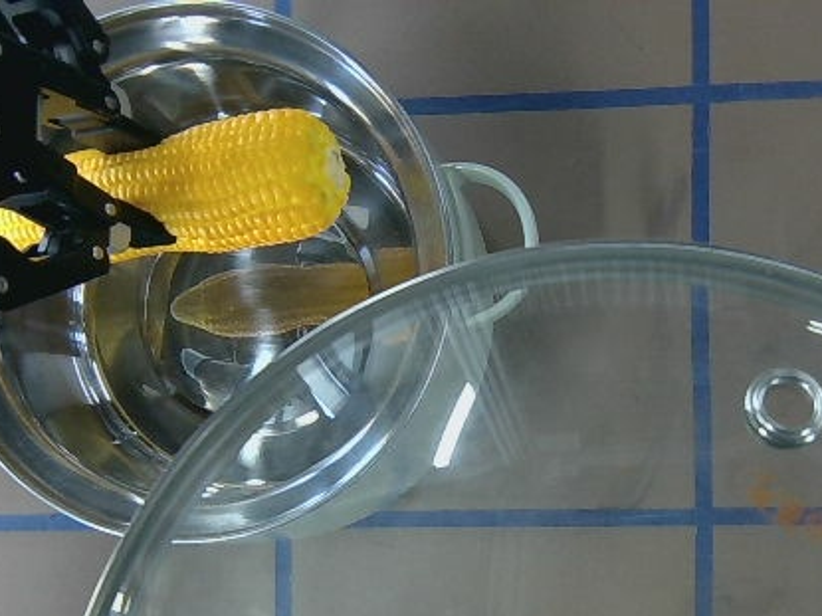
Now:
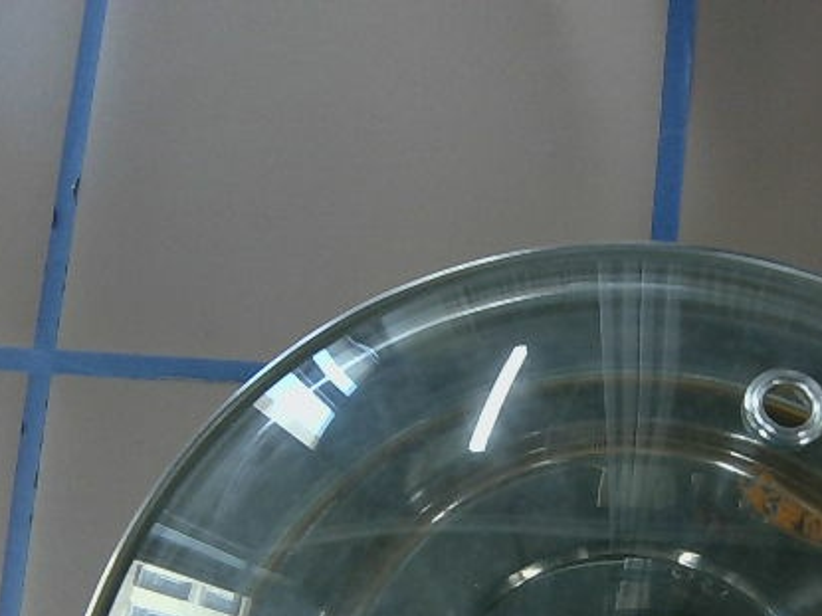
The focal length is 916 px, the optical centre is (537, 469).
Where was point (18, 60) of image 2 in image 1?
out of view
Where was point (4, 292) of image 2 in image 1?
out of view
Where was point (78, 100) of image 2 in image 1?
out of view
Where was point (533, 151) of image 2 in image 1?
out of view
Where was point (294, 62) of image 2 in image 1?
out of view
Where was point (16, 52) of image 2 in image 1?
out of view
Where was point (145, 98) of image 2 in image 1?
out of view
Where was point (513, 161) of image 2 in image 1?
out of view
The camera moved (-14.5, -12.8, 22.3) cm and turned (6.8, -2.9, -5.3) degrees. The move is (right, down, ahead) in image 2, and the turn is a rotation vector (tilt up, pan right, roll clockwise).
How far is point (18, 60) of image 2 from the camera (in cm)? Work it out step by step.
Same point in image 1: out of view, so can't triangulate
Estimated depth ≈ 38.7 cm
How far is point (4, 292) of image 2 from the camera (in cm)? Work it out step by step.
Same point in image 1: out of view, so can't triangulate
Estimated depth ≈ 37.5 cm
